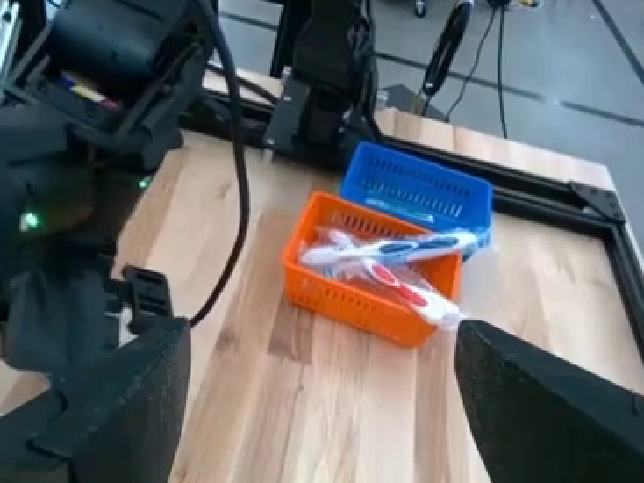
Prompt: For the log: distance between the spot at pixel x=609, y=415 and the spot at pixel x=609, y=227? [metres] Round it. Digits only.
Response: 0.70

Prompt: For this image, determine the depth of the spot at pixel x=204, y=13. [metres] Round it. Digits only.
Response: 0.28

Prompt: So is the spot at pixel x=564, y=36 further from the camera than 7 m, would you say? (Y/N)
Response: N

Prompt: For this photo, is the spot at pixel x=609, y=415 or the spot at pixel x=148, y=83 closer to the camera?
Response: spot at pixel x=609, y=415

Prompt: Tell me which of the spot at pixel x=595, y=78 and the spot at pixel x=278, y=266 is more distant from the lens.
Response: spot at pixel x=595, y=78

Prompt: Find the depth of the spot at pixel x=609, y=227. [metres] Round it. Digits only.
Response: 0.70

